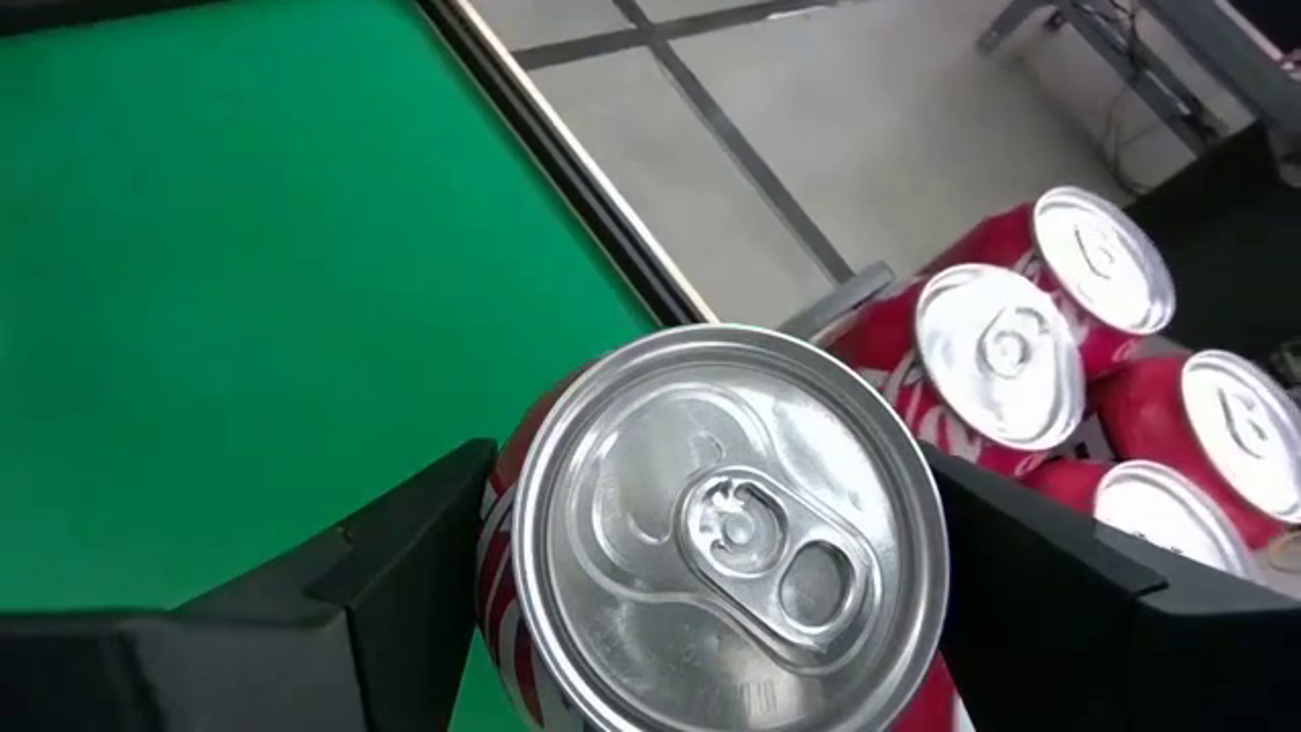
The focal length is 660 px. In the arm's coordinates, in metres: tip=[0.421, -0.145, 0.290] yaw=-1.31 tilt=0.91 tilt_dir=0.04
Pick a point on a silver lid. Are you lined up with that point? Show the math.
Silver lid: pixel (734, 547)
Going straight down, the gripper lands at: (711, 473)
Error right in the picture ≈ -0.008 m (measured in the arm's xy plane; from this camera angle, the point appears right of the landing spot)
Error up in the picture ≈ -0.019 m
Picture right, in the arm's axes = (cos(yaw), sin(yaw)) = (cos(-1.31), sin(-1.31)) = (0.258, -0.966)
Picture up, in the arm's axes = (-sin(yaw), cos(yaw)) = (0.966, 0.258)
Move = error right × picture right + error up × picture up = -0.008 × (0.258, -0.966) + (-0.019) × (0.966, 0.258) = (-0.020, 0.003) m
Target = tip + move = (0.421, -0.145) + (-0.020, 0.003) = (0.401, -0.142) m
Length of the move = √((-0.020)² + 0.003²) = 0.02022 m
Lined up (within 0.02 m)? 0.02022 ≥ 0.02, so no
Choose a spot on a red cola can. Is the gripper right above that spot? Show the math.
Red cola can: pixel (1064, 240)
Going straight down, the gripper lands at: (711, 473)
Error right in the picture ≈ 0.131 m
Error up in the picture ≈ 0.098 m
Picture right, in the arm's axes = (cos(yaw), sin(yaw)) = (cos(-1.31), sin(-1.31)) = (0.258, -0.966)
Picture up, in the arm's axes = (-sin(yaw), cos(yaw)) = (0.966, 0.258)
Move = error right × picture right + error up × picture up = 0.131 × (0.258, -0.966) + 0.098 × (0.966, 0.258) = (0.128, -0.101) m
Target = tip + move = (0.421, -0.145) + (0.128, -0.101) = (0.549, -0.246) m
Length of the move = √(0.128² + (-0.101)²) = 0.163 m
Lined up (within 0.02 m)? 0.163 ≥ 0.02, so no
